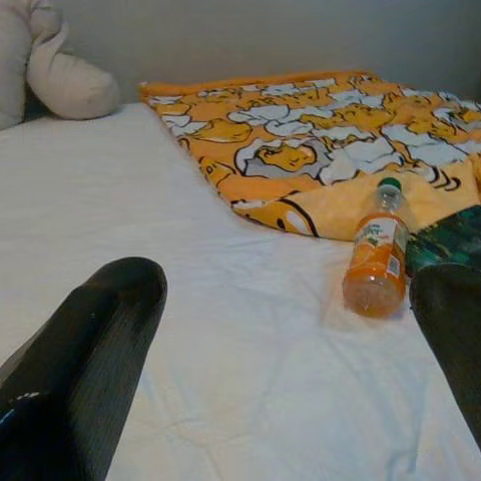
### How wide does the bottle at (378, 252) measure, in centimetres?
Somewhere near 5 centimetres.

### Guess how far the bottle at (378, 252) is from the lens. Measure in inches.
Around 15 inches.

